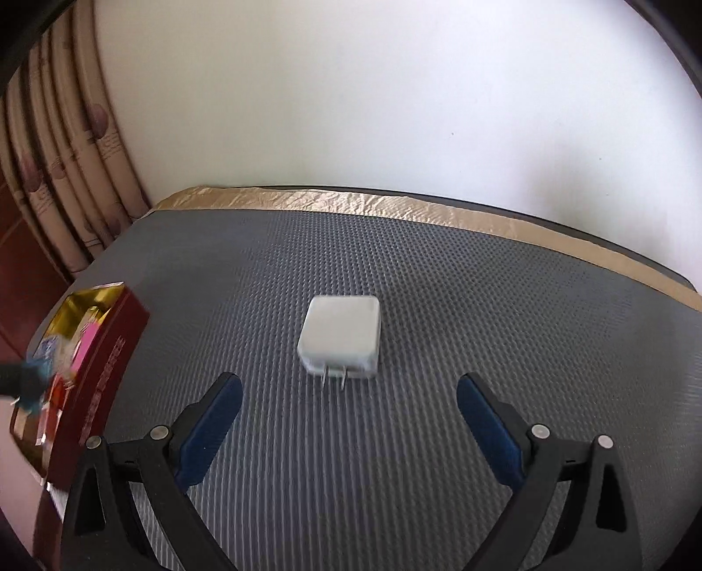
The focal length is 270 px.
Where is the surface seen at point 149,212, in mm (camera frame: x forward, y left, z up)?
(516, 500, 213)

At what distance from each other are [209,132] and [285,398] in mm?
525

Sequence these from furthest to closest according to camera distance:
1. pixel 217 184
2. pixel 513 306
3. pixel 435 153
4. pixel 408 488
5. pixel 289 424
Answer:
pixel 217 184 > pixel 435 153 > pixel 513 306 > pixel 289 424 > pixel 408 488

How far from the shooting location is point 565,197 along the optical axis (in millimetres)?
248

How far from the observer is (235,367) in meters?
0.189

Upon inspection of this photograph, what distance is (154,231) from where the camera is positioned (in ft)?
1.382

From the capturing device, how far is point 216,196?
1.492ft

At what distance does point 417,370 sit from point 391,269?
0.337 feet

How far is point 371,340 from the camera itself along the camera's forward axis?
6.10 inches

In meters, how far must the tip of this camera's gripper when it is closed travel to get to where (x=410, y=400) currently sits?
0.052

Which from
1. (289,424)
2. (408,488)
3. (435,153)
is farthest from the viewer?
(435,153)

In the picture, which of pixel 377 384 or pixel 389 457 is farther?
pixel 377 384

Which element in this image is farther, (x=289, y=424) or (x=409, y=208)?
(x=409, y=208)

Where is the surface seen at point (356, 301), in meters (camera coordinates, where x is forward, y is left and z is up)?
(0.175, -0.005, -0.003)

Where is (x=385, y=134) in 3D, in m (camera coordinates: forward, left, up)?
(0.312, -0.049, 0.218)

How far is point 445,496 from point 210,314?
24.0cm

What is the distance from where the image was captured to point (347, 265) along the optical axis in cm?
25.1

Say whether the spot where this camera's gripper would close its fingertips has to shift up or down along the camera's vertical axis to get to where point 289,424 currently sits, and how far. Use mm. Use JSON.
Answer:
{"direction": "down", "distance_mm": 43}

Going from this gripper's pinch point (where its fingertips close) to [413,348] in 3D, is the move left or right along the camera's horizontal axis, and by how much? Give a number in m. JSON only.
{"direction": "right", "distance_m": 0.043}

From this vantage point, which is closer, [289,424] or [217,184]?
[289,424]

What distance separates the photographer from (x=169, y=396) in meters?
0.173

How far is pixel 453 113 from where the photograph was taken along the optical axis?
0.833 feet

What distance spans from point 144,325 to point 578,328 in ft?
1.374

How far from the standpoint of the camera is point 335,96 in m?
0.295

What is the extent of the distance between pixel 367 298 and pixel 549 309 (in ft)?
0.507

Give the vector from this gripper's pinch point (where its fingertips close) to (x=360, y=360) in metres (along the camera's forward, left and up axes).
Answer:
(0.021, -0.006, 0.001)

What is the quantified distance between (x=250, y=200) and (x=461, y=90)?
14.00 inches
